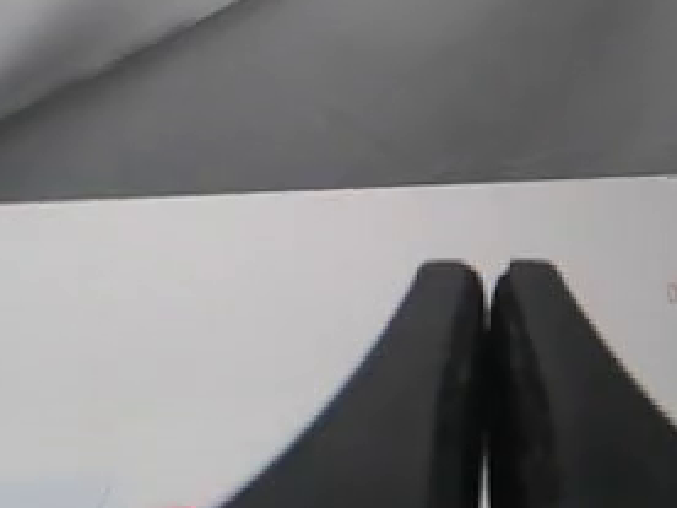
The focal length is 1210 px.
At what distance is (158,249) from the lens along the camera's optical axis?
70.4cm

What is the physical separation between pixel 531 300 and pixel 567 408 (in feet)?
0.065

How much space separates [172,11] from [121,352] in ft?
1.510

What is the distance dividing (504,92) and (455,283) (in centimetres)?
90.6

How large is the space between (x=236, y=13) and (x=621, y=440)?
3.083 ft

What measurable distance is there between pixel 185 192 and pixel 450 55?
0.892 ft

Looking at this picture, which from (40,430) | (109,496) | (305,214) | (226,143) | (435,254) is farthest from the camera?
(226,143)

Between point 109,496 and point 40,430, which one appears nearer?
point 109,496

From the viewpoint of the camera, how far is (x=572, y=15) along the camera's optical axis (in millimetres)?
952

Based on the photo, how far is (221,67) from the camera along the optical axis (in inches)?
40.25

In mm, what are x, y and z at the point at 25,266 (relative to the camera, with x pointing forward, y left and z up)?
(705, 172, -5)

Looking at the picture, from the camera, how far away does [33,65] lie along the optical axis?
1033mm

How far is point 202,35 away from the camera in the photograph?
100.8cm

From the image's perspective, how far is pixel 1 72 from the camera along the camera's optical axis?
103.8cm

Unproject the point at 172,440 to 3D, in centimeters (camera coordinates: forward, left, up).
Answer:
(53.4, 6.8, -7.6)

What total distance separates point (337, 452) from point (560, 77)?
932mm

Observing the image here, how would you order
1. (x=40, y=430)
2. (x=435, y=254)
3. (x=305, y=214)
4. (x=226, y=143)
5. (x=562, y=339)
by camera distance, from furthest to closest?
(x=226, y=143) → (x=305, y=214) → (x=435, y=254) → (x=40, y=430) → (x=562, y=339)

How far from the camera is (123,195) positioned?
1105 millimetres

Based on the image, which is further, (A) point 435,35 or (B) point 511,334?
(A) point 435,35

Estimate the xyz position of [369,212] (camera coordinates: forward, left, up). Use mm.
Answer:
(710, -18, 24)

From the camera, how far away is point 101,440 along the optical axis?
54.1cm

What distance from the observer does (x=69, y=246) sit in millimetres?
722

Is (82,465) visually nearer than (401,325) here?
No
